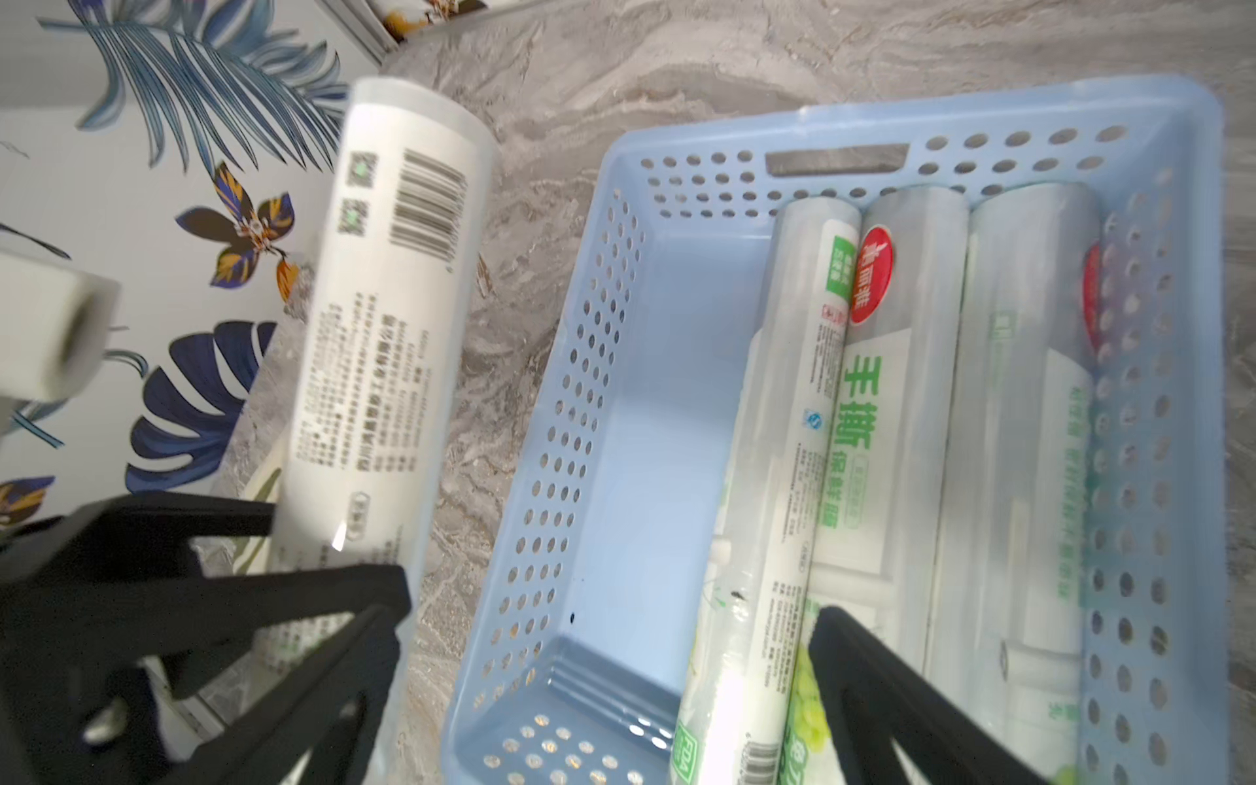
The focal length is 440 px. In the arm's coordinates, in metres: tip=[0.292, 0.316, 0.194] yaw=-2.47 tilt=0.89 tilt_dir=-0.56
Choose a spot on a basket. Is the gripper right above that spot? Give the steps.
Basket: pixel (569, 688)
Spot straight below the gripper: (721, 597)
Gap right in the image ~ -0.104 m
Gap up in the image ~ -0.052 m
Image right, in the arm's axes = (cos(yaw), sin(yaw)) = (cos(-2.47), sin(-2.47)) = (-0.783, -0.622)
Image up, in the arm's axes = (-sin(yaw), cos(yaw)) = (0.622, -0.783)
Move = gap right * image right + gap up * image up = -0.104 * (-0.783, -0.622) + (-0.052) * (0.622, -0.783) = (0.049, 0.105) m
Goal = tip + move = (0.292, 0.316) + (0.049, 0.105) = (0.341, 0.421) m
Length of the move = sqrt(0.049**2 + 0.105**2) = 0.116 m
Lined up (within 0.02 m)? 0.116 >= 0.02, so no
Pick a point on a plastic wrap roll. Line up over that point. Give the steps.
Plastic wrap roll: pixel (730, 729)
Spot straight below the gripper: (721, 597)
Gap right in the image ~ -0.001 m
Gap up in the image ~ -0.051 m
Image right, in the arm's axes = (cos(yaw), sin(yaw)) = (cos(-2.47), sin(-2.47)) = (-0.783, -0.622)
Image up, in the arm's axes = (-sin(yaw), cos(yaw)) = (0.622, -0.783)
Move = gap right * image right + gap up * image up = -0.001 * (-0.783, -0.622) + (-0.051) * (0.622, -0.783) = (-0.031, 0.041) m
Goal = tip + move = (0.292, 0.316) + (-0.031, 0.041) = (0.261, 0.357) m
Length of the move = sqrt((-0.031)**2 + 0.041**2) = 0.051 m
Already lined up (within 0.02 m)? 0.051 >= 0.02, so no
